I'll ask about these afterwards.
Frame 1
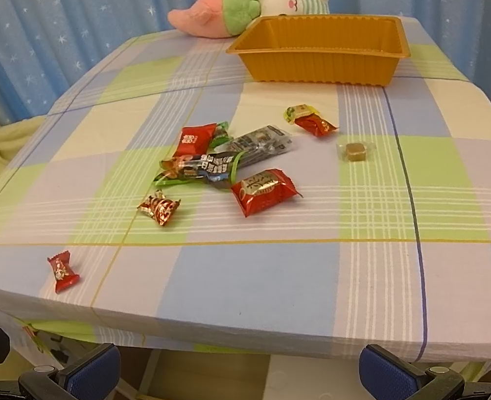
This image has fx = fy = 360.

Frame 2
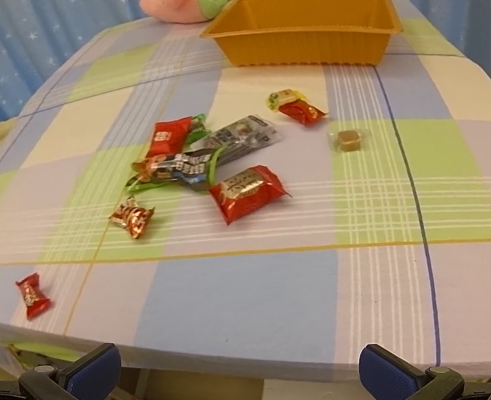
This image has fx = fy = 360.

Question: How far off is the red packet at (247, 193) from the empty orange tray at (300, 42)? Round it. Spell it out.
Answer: Twenty-eight centimetres

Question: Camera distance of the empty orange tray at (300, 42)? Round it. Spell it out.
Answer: Forty-seven centimetres

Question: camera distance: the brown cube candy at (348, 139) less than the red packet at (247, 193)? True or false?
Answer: False

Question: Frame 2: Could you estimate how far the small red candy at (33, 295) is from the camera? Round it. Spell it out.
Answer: Twenty-nine centimetres

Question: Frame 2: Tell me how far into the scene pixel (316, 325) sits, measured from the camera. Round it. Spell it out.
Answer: Twenty-four centimetres

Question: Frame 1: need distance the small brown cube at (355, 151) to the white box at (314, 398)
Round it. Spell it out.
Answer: Fifty centimetres

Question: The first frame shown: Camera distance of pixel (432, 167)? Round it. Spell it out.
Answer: Thirty-eight centimetres

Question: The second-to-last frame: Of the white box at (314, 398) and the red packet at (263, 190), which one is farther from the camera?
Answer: The white box

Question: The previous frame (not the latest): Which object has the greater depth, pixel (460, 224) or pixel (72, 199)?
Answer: Pixel (72, 199)

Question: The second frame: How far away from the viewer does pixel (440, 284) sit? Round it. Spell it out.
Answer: Twenty-four centimetres

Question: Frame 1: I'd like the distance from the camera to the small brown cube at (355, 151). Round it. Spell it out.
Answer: Forty centimetres

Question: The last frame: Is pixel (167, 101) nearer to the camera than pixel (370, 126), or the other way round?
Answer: Pixel (370, 126)

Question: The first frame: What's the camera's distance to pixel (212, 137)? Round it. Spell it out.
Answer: Forty-six centimetres

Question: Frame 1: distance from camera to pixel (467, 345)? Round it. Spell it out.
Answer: Twenty-three centimetres

